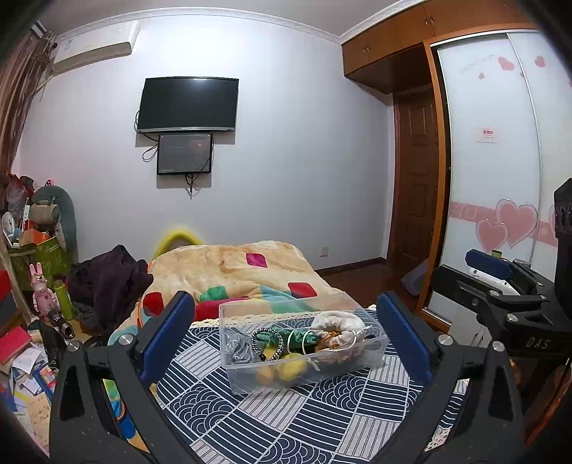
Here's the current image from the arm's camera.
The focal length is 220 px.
Prompt: Along the camera's depth axis, how much farther is the point at column 425, row 118 than the folded orange blanket near column 229, row 268? Measure in feet. No need to be exact.
Response: The point at column 425, row 118 sits 3 feet further back.

Prompt: What's nearer the camera in this picture, the point at column 175, row 238 or the dark garment near column 107, row 282?
Response: The dark garment near column 107, row 282.

Prompt: How far is the white scrunchie near column 340, row 323 from me, looking through this camera? Measure in feet. No need to be exact.
Response: 1 foot from the camera.

Prompt: Tell me which of the point at column 199, row 232 and the point at column 274, row 414 sits nearer to the lens.
Response: The nearer one is the point at column 274, row 414.

Prompt: The point at column 330, row 70 — depth? Measure in feet. No need to be exact.
Response: 5 feet.

Prompt: Please report the distance between the lens and the point at column 455, row 192. Measure in feet. No need to be exact.
Response: Its depth is about 3 feet.

